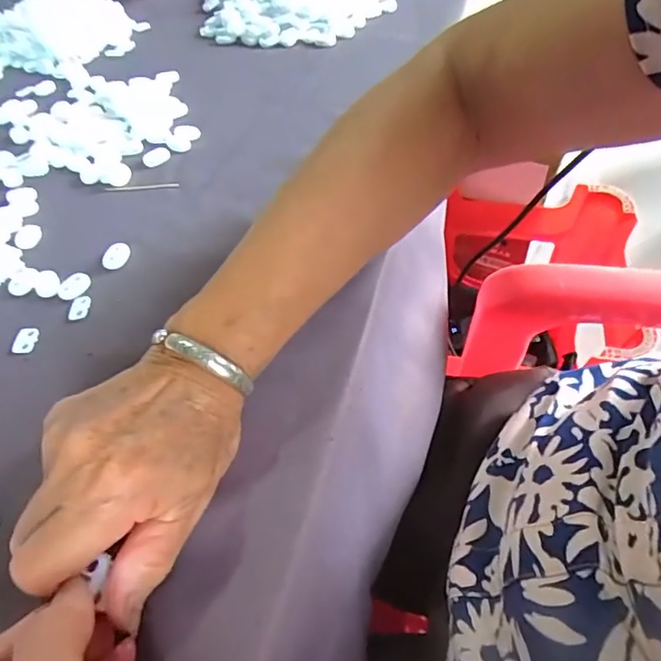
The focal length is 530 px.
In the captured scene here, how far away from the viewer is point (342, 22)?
578mm

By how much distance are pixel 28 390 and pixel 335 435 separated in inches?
7.21

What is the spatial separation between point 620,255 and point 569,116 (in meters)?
0.620

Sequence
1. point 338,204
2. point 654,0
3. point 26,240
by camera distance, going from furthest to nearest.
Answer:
point 26,240 > point 338,204 > point 654,0

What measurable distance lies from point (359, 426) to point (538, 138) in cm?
17.9

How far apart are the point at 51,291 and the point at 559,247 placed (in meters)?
0.764

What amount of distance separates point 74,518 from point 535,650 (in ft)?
0.642

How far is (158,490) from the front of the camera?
8.46 inches

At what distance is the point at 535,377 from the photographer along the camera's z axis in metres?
0.390

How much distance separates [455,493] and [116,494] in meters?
0.274

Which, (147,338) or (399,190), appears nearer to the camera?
(399,190)

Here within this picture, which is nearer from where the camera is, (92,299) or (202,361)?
(202,361)

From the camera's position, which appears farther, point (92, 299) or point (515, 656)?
point (92, 299)

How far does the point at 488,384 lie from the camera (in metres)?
0.410

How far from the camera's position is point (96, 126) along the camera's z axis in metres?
0.471

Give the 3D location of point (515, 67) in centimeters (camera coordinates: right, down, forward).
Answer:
(9.1, -12.9, 25.8)

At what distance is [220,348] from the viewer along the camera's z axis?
259 millimetres

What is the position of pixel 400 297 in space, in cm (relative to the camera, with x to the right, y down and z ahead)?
(4.8, -2.3, 36.7)

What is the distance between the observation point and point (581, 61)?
249mm

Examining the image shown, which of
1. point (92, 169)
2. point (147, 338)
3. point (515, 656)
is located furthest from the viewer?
point (92, 169)

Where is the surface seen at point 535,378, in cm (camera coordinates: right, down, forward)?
(15.1, 3.5, 38.7)

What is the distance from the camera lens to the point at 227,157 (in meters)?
0.449

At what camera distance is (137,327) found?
334 mm
